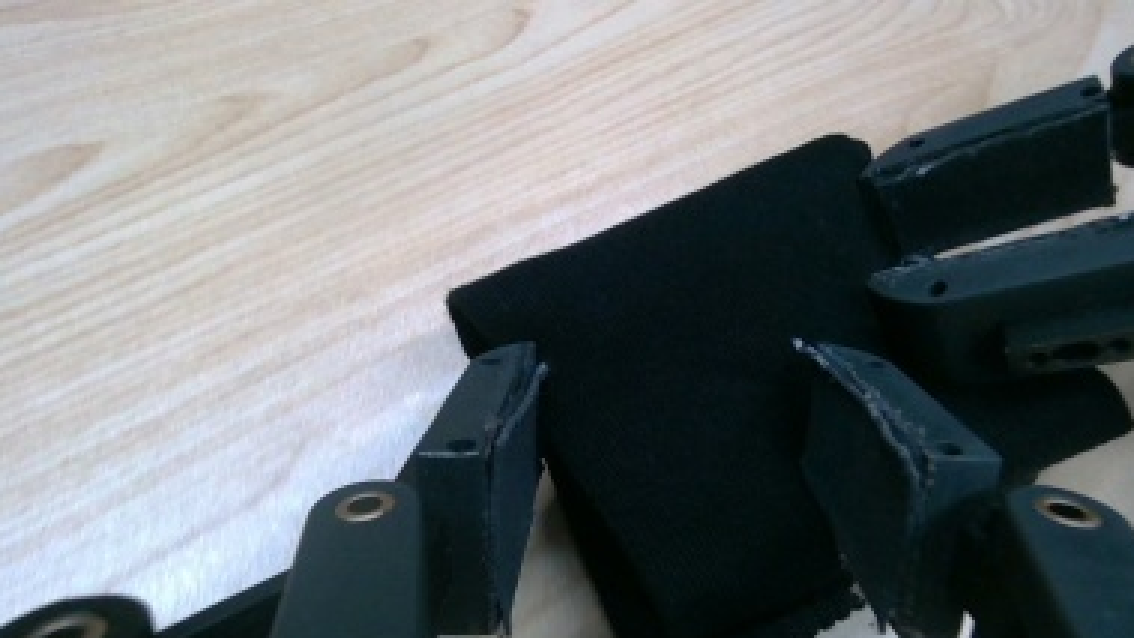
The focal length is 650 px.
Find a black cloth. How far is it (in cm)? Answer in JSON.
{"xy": [659, 310], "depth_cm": 10.1}
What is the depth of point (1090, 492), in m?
0.13
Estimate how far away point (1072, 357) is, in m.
0.09
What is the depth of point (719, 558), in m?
0.09
